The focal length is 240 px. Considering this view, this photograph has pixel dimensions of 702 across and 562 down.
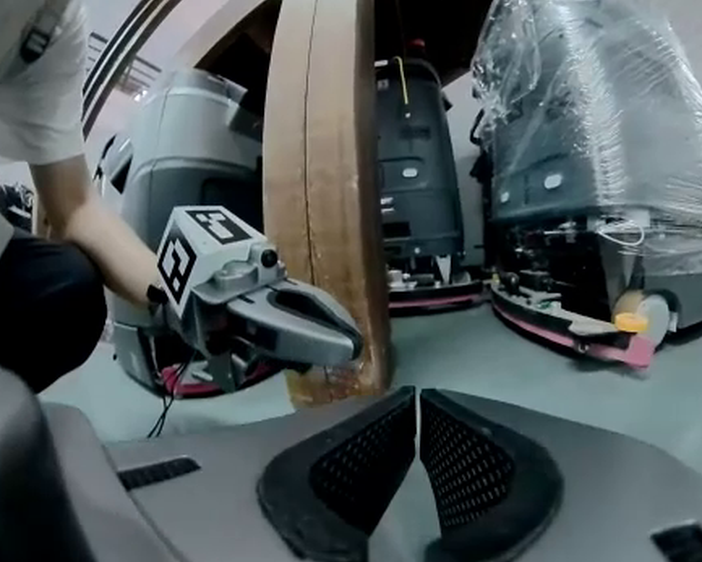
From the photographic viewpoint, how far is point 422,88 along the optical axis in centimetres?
79.5

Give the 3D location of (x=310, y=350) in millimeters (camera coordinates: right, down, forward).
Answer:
(-31, 51, 183)

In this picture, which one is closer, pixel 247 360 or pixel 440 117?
pixel 247 360

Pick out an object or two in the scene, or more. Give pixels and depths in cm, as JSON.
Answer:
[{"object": "brown curved wooden post", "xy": [328, 125], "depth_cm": 32.3}]

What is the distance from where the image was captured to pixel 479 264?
139.9 centimetres

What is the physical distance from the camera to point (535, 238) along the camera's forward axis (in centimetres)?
52.7

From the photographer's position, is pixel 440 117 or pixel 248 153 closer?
pixel 248 153

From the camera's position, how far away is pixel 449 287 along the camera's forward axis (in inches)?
33.04

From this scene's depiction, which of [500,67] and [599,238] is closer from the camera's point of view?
[599,238]

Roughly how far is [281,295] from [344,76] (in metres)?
0.33

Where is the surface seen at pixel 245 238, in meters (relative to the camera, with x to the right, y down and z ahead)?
(-0.102, -0.039, 0.237)

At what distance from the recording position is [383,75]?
82.0 cm

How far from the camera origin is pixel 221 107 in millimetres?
466

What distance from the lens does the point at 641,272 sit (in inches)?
10.42

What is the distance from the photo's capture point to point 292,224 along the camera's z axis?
1.176 ft

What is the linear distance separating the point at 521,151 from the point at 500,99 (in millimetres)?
190

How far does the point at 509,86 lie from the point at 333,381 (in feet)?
2.78

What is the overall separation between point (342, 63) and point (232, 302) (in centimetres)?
36.9
